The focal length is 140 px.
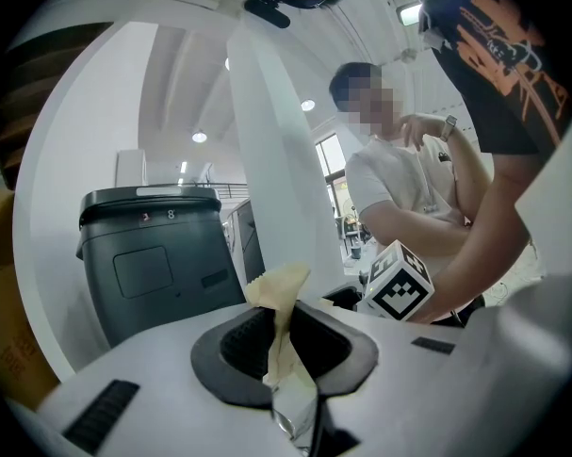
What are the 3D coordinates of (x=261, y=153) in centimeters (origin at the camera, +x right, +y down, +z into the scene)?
(-8.6, -27.0, 47.0)

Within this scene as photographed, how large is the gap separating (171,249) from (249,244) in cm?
49.4

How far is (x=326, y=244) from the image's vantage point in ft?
1.539

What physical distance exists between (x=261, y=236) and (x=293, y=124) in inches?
17.30

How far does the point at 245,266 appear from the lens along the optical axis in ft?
2.973

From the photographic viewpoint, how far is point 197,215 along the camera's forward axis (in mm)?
463

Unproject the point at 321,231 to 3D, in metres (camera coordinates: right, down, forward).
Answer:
(0.117, 0.009, 0.459)

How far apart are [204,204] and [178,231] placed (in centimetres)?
13.7

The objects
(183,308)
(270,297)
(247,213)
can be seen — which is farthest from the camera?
(247,213)

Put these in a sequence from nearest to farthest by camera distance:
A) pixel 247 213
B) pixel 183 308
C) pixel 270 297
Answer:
pixel 270 297, pixel 183 308, pixel 247 213

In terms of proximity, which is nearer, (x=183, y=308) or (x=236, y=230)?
(x=183, y=308)

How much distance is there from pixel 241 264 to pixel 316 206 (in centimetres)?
70.5

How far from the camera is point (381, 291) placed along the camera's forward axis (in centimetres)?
14.5

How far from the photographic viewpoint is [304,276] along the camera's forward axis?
9.8cm

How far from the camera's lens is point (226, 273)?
0.517 m

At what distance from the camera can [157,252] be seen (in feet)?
1.094

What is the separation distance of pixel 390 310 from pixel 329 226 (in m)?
0.369

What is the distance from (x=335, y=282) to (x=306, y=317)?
45.4cm

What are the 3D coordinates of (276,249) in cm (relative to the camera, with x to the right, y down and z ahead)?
(-3.3, 7.4, 49.8)

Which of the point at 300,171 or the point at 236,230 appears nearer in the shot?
the point at 300,171

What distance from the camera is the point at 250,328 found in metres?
0.074

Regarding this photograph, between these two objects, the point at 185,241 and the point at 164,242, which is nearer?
the point at 164,242

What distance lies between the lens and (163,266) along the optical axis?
1.112 feet
